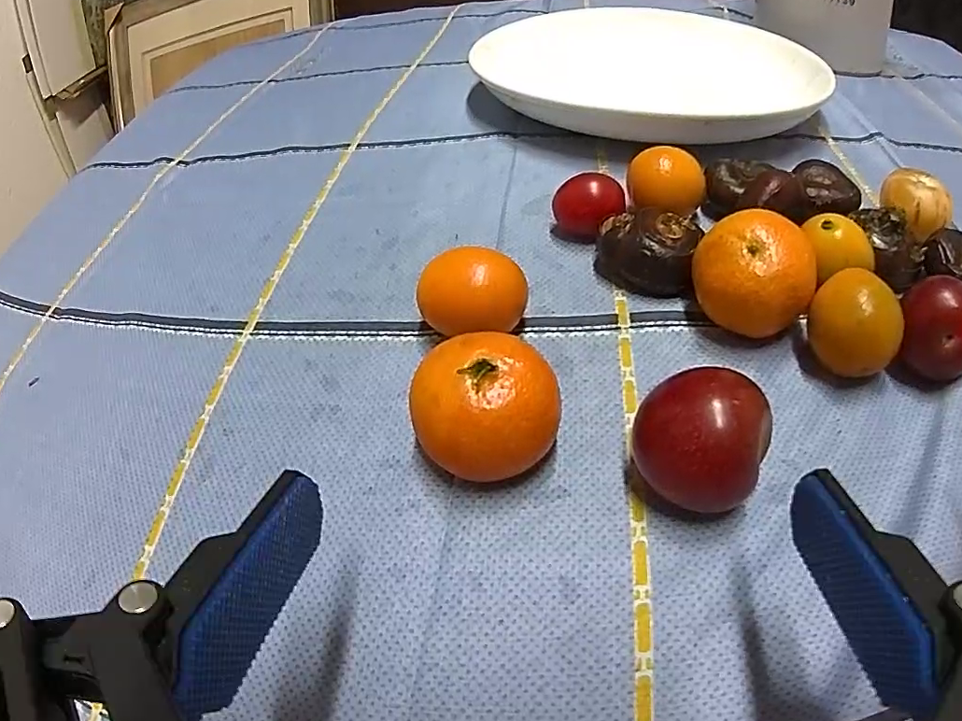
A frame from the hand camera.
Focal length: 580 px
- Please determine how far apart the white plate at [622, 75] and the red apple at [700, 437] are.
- Approx. 34.2 cm.
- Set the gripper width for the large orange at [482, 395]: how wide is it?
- Approx. 4.2 cm.
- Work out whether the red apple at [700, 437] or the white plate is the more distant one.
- The white plate.
